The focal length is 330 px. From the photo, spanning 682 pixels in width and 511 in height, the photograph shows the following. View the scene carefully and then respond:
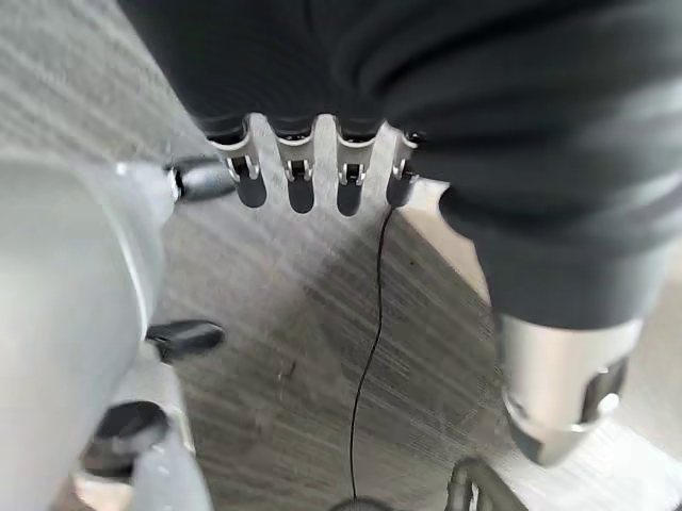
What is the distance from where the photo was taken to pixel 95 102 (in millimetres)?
511

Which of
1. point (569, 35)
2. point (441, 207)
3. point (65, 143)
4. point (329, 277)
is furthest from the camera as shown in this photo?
point (329, 277)

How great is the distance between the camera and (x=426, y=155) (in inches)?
2.57

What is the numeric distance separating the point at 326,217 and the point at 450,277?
0.366 meters

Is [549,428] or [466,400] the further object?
[466,400]

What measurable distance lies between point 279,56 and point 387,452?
3.664 feet

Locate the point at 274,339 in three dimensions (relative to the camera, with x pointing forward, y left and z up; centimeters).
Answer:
(75.9, 16.9, -14.7)

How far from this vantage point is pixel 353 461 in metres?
0.976

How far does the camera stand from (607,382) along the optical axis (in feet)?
0.231

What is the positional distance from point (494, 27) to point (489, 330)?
1.011 metres

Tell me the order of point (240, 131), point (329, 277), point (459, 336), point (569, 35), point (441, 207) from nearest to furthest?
point (569, 35) < point (441, 207) < point (240, 131) < point (329, 277) < point (459, 336)

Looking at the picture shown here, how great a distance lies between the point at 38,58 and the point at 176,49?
0.645 m

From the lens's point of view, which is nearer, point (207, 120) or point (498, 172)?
point (498, 172)

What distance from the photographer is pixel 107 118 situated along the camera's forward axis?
1.715 feet

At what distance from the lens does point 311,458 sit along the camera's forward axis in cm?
92.3

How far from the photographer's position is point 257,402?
806mm

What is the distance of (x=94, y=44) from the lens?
0.487 metres

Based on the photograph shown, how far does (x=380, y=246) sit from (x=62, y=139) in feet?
1.940

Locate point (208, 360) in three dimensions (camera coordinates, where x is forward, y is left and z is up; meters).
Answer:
(0.728, 0.306, -0.187)

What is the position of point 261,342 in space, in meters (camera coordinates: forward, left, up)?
(0.753, 0.197, -0.153)

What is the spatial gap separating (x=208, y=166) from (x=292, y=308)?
0.334 m

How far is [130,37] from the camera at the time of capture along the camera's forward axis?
0.497 meters
